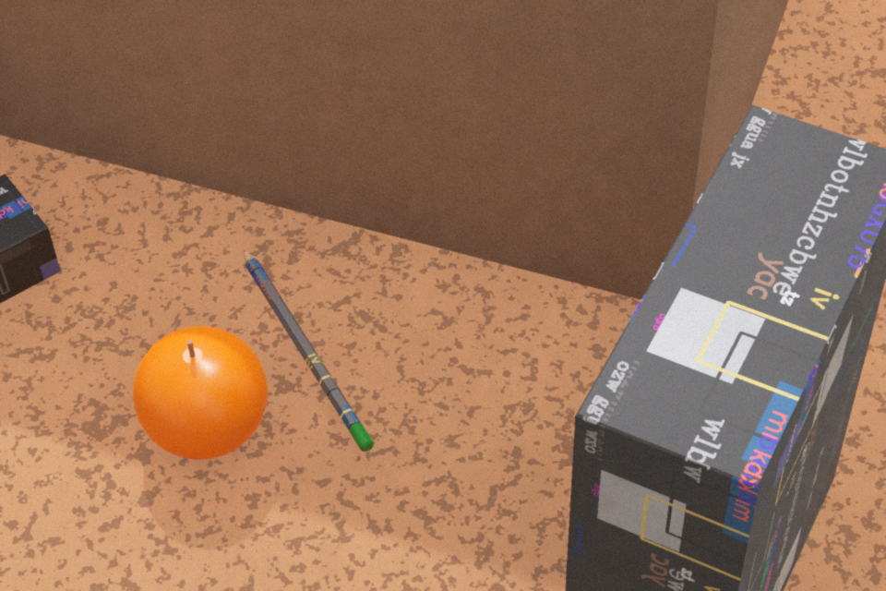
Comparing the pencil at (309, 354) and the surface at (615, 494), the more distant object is the pencil at (309, 354).
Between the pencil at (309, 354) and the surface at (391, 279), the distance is 6.5 cm.
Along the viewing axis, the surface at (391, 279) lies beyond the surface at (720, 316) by 29.6 cm.
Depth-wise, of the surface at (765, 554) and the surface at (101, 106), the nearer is the surface at (765, 554).
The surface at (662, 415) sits 60.6 cm from the camera.
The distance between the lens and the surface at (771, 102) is 100.1 cm.
